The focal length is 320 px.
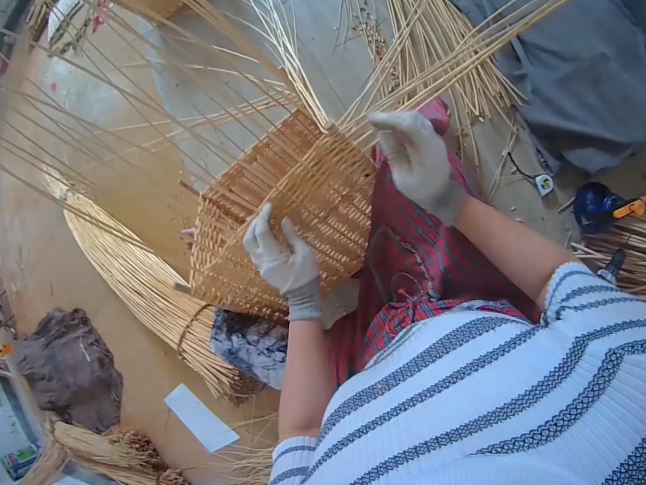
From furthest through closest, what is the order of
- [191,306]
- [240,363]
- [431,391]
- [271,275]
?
[191,306] > [240,363] > [271,275] > [431,391]

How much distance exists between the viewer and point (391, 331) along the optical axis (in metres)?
0.492

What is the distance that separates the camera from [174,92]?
1153 millimetres

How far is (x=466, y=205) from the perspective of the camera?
15.45 inches

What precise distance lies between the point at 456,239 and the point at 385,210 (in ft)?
0.459

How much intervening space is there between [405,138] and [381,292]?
15.06 inches

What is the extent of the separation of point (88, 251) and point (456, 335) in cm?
143.2

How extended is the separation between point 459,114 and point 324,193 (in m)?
0.548

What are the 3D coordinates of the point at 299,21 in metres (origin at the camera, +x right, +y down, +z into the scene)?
(-0.077, -0.754, 0.909)

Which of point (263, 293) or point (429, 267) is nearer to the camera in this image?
point (429, 267)

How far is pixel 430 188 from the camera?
15.20 inches

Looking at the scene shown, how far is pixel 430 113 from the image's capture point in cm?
65.8

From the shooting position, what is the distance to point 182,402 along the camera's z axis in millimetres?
1214

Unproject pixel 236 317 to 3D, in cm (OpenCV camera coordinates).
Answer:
(-18.6, 16.3, 66.6)

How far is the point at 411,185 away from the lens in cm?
39.5

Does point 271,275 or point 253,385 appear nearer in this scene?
point 271,275

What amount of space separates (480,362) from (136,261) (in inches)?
46.75

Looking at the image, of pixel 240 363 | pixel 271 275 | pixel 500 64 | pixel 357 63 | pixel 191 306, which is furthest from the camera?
pixel 191 306

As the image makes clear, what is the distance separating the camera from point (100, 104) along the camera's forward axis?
121.7 cm

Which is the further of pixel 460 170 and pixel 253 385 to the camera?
pixel 253 385

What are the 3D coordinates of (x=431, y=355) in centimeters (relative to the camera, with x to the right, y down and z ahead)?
(10.2, 10.6, 27.5)

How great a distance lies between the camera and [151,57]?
119.7 centimetres

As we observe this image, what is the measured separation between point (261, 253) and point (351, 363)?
28.3cm
